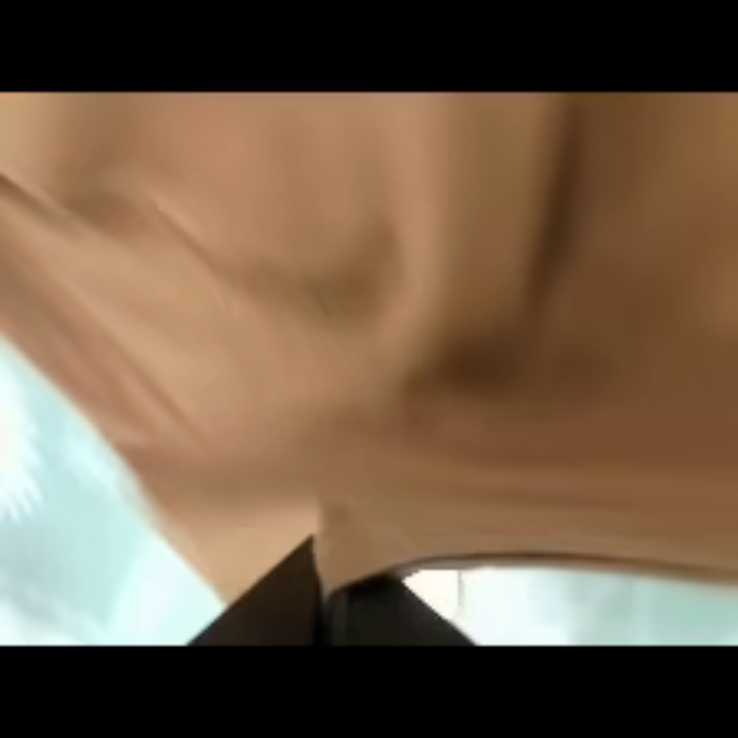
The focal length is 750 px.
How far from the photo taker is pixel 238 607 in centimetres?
14.5

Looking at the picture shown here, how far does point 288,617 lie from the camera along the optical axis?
141 millimetres

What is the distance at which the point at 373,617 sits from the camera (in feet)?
0.466

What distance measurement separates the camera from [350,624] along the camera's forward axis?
14.1 cm

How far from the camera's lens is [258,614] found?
14.2 centimetres

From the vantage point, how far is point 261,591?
15.3 centimetres

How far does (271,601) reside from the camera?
0.486 feet

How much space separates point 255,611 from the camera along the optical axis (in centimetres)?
14.3
